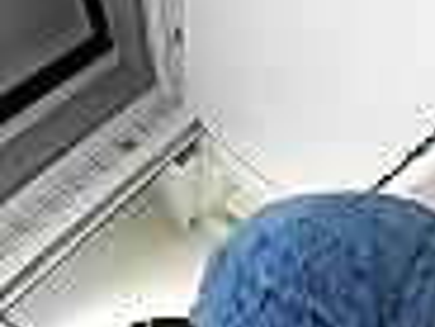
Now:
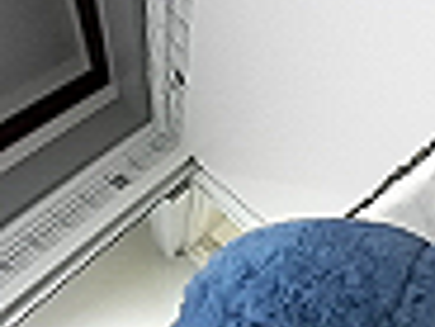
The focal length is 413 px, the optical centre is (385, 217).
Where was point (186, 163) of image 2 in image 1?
[192, 125]
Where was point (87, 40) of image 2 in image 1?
[88, 5]
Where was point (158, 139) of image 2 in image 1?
[163, 102]
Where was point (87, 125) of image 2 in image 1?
[93, 90]
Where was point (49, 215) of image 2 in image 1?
[62, 177]
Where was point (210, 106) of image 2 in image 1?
[210, 64]
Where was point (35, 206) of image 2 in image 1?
[49, 168]
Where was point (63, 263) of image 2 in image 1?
[77, 225]
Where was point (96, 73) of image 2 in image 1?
[97, 40]
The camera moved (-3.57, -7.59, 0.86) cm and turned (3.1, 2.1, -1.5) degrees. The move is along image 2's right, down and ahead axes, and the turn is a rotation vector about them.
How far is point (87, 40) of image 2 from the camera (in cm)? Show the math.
Match in image 1: (88, 5)
Lens distortion: small
Corrected for the turn = (88, 5) rotated by (-3.1, -2.1, 1.5) degrees = (78, 19)
Parallax in y = 19 - 40 = -21 px
Pixels from centre = 19 - 217 = -198 px
Depth = (focal length × move down - pixels from centre × move ahead) / parallax = (413 × (-7.59) - (-198) × 0.86) / (-21) = (-3134.67 - (-170.28)) / (-21) = -2964.39 / (-21) = 141.2 cm
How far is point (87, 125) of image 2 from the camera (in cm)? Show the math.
Match in image 1: (93, 90)
Lens distortion: small
Corrected for the turn = (93, 90) rotated by (-3.1, -2.1, 1.5) degrees = (78, 103)
Parallax in y = 103 - 125 = -22 px
Pixels from centre = 103 - 217 = -114 px
Depth = (focal length × move down - pixels from centre × move ahead) / parallax = (413 × (-7.59) - (-114) × 0.86) / (-22) = (-3134.67 - (-98.04)) / (-22) = -3036.63 / (-22) = 138.0 cm
